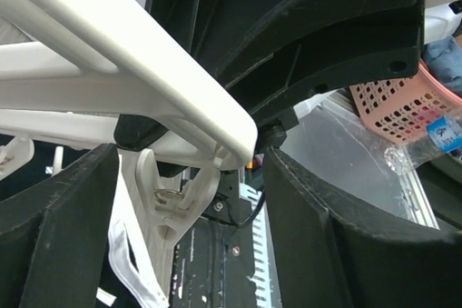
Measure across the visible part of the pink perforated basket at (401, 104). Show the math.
Physical size ≈ 17.6 cm
Edge pixels: (362, 120), (449, 91)
Size in the image = √((449 − 362)² + (120 − 91)²) = 92 px
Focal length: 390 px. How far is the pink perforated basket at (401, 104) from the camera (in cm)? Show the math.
Distance = focal length × physical size ÷ size in the image = 390 × 17.6 ÷ 92 = 74.6 cm
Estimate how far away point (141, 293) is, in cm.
34.8
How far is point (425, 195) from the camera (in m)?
0.838
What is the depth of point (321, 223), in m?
0.078
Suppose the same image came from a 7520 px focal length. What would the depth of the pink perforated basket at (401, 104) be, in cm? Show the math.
Distance = focal length × physical size ÷ size in the image = 7520 × 17.6 ÷ 92 = 1438.6 cm
